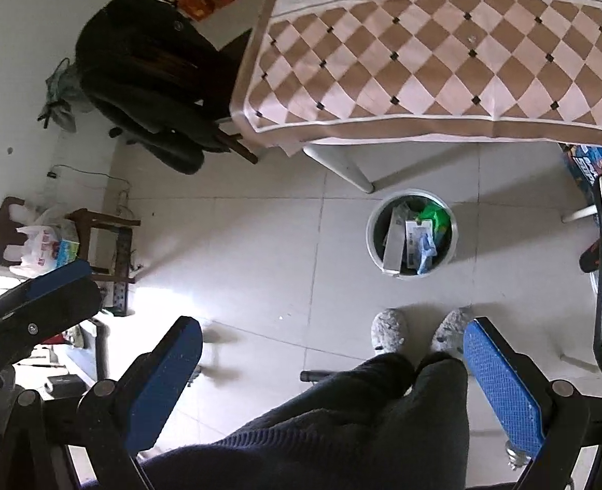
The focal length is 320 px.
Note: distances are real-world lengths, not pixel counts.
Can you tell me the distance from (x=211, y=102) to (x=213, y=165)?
579 millimetres

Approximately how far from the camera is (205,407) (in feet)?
4.771

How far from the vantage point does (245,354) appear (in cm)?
136.9

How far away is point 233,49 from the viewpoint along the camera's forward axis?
1.045 m

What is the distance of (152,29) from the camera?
82.0 cm

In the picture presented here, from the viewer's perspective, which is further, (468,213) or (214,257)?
(214,257)

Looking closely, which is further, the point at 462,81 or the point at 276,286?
the point at 276,286

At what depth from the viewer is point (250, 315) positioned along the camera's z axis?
1.375 m

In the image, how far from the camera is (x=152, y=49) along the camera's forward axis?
83.4 cm

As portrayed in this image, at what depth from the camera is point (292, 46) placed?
0.496 metres

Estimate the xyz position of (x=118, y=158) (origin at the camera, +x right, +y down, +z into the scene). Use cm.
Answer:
(-139.3, -63.0, 206.8)

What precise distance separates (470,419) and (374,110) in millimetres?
1058

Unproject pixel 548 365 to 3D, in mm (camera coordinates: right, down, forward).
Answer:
(828, 430, 792)

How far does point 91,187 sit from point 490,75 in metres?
2.406

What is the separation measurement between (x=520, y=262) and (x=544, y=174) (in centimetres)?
33.1

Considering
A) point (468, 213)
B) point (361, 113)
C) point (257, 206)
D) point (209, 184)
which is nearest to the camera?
point (361, 113)

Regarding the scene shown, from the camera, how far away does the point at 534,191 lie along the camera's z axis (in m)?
0.883

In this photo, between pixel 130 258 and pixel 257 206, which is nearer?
pixel 257 206

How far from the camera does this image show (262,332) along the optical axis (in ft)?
4.381

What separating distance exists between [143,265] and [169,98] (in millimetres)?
1219

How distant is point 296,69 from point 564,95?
1.388 feet

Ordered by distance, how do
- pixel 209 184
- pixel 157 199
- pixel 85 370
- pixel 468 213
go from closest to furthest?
1. pixel 468 213
2. pixel 209 184
3. pixel 157 199
4. pixel 85 370

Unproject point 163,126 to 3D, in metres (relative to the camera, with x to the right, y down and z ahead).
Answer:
(-0.458, -0.379, 0.928)
